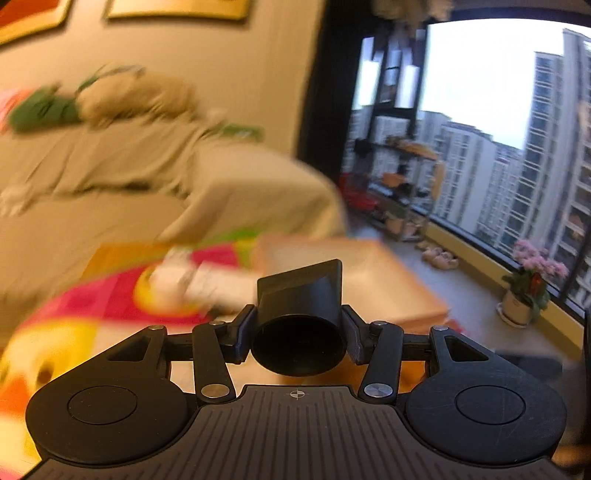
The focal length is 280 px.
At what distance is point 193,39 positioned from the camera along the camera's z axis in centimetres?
92.1

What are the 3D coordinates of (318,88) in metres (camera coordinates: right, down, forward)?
(0.071, -0.502, 0.790)

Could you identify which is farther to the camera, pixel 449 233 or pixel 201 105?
pixel 449 233

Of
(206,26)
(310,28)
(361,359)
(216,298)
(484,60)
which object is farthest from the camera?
(484,60)

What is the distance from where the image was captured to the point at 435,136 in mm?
2288

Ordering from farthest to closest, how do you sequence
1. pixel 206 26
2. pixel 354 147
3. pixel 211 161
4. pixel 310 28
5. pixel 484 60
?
pixel 354 147, pixel 484 60, pixel 206 26, pixel 310 28, pixel 211 161

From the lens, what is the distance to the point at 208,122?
3.684 feet

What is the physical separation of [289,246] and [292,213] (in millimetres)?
136

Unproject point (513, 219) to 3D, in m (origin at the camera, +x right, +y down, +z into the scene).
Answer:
(1.747, -0.198, 1.708)

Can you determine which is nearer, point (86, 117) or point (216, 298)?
point (216, 298)

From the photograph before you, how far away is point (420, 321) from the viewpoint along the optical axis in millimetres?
262

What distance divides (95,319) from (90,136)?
88.7cm

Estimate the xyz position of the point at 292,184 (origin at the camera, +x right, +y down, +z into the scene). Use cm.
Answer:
(-0.6, -11.1, 50.7)

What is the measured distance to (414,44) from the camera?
1.746 metres

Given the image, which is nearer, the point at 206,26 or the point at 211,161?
the point at 211,161

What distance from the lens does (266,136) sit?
979 mm

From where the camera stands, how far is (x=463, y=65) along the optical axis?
1801 millimetres

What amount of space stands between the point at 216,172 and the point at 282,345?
0.399m

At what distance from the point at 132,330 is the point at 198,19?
51.20 inches

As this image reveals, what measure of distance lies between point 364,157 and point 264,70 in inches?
69.65

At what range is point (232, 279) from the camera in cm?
30.8

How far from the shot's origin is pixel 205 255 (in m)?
0.437

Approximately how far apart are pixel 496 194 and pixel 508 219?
23.2cm
